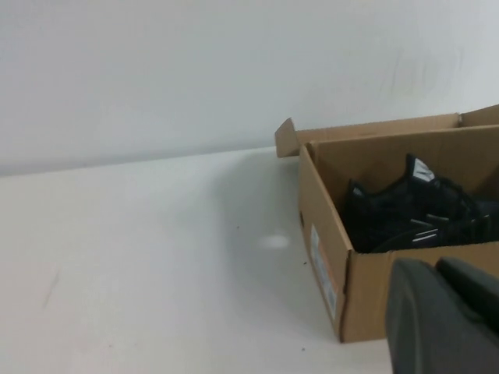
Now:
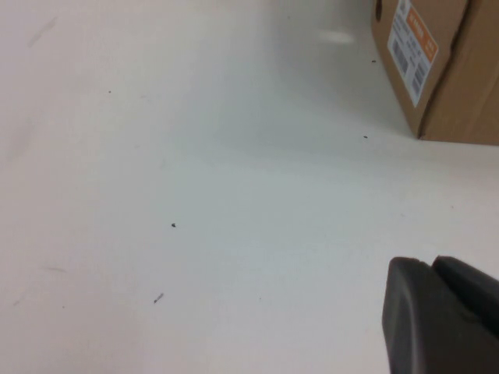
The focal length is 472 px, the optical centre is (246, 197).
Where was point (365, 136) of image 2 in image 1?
[303, 348]
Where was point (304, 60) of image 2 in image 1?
[252, 271]
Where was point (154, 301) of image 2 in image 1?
out of view
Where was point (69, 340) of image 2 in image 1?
out of view
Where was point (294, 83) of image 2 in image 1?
[246, 298]
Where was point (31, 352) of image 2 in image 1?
out of view
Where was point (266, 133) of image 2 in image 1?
[229, 356]
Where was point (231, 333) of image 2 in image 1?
out of view
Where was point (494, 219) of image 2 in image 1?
out of view
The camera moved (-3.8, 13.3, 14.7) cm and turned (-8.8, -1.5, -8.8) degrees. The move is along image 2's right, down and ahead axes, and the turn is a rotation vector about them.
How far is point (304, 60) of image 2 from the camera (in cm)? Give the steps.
In image 1: (252, 271)
Lens distortion: small
With the camera's turn undone = (252, 271) rotated by (8.8, 1.5, 8.8) degrees = (258, 199)
Parallax in y = 199 - 60 = 139 px
Pixels from centre = 199 - 197 = 2 px
Depth = (focal length · move down - pixels from centre · move ahead) / parallax = (472 · 13.3 - 2 · 14.7) / 139 = (6277.6 - 29.4) / 139 = 6248.2 / 139 = 45.0 cm
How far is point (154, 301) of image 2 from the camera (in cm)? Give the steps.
In image 1: out of view, so can't triangulate
Depth by eye ≈ 24.9 cm
